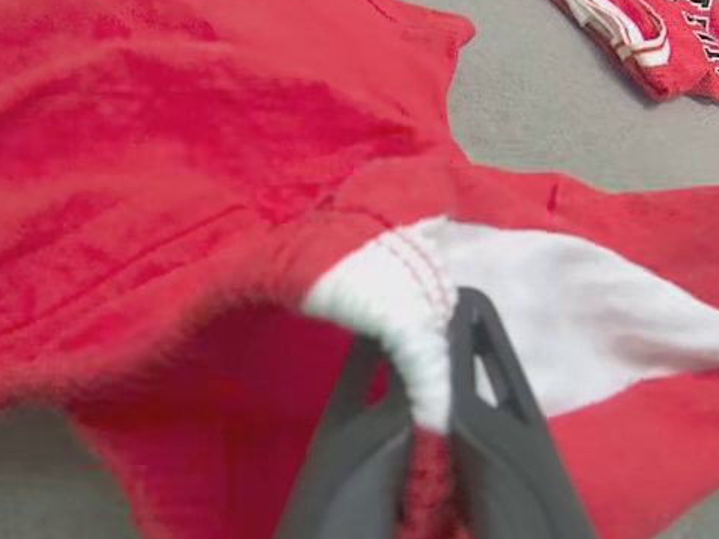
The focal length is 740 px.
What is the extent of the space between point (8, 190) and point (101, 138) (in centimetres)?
3.8

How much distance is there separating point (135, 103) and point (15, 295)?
7.9 centimetres

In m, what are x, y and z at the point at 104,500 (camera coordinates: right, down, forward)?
(-0.062, 0.056, 0.189)

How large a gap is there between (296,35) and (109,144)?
10.8 cm

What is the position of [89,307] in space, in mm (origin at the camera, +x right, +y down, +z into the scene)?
(-62, 9, 181)

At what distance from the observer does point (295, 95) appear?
0.867 ft

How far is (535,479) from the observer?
7.1cm

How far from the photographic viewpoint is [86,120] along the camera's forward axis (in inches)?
8.51

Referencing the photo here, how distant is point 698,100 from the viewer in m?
0.55

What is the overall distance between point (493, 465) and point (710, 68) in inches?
22.56

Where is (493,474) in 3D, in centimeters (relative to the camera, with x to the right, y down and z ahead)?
(1.3, 2.0, 7.2)

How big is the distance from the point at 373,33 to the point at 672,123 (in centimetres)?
25.2

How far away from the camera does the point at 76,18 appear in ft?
0.76

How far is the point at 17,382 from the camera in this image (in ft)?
0.52

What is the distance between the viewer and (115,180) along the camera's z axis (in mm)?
208

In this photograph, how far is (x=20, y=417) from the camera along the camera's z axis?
190 mm

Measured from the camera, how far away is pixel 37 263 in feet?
0.60
